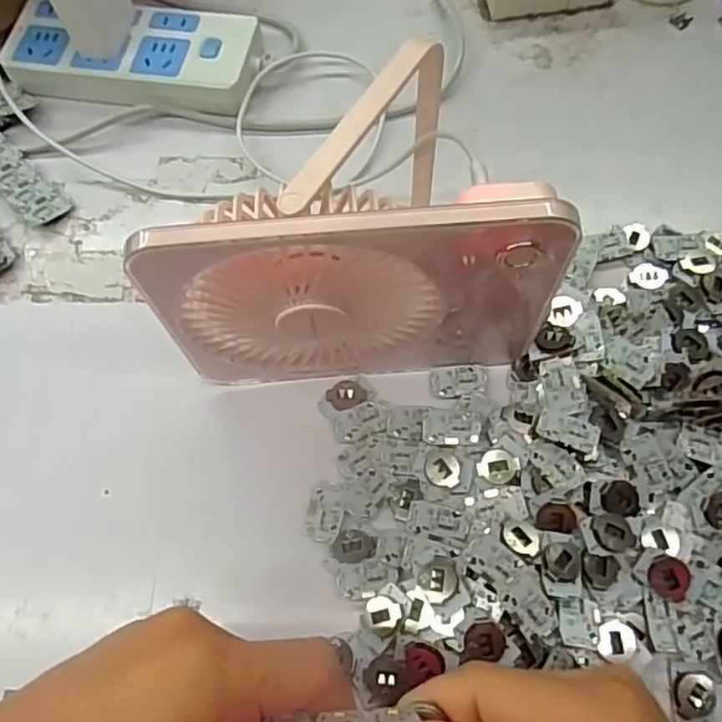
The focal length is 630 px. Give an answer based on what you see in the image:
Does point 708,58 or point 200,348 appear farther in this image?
point 708,58

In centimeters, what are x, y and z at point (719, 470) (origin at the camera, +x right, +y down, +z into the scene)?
(17.6, 5.4, 30.8)

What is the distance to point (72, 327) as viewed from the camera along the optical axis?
0.37m

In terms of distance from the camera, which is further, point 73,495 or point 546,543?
point 73,495

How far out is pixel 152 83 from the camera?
1.352 ft

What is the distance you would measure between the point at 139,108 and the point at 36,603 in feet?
1.02

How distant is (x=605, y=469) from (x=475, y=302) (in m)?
0.11

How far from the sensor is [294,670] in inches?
7.99

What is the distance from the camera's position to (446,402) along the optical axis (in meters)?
0.34

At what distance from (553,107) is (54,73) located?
0.34 metres

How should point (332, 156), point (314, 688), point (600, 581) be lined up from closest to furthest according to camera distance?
point (314, 688)
point (332, 156)
point (600, 581)

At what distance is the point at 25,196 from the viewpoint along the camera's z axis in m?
0.40

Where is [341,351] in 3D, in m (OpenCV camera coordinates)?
(-0.010, -0.005, 0.327)

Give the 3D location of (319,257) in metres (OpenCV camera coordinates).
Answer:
(-0.019, -0.047, 0.284)

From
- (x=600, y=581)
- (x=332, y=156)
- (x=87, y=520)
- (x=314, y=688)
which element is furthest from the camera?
(x=87, y=520)

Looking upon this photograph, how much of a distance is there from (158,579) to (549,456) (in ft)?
0.67

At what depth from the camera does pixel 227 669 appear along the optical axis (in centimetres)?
18.9

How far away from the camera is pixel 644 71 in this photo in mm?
434

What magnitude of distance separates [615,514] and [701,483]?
48 millimetres

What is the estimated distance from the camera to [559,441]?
0.31 metres

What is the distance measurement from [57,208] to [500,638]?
0.36 m

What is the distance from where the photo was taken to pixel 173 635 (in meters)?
0.20

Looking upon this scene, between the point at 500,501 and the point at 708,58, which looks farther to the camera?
the point at 708,58
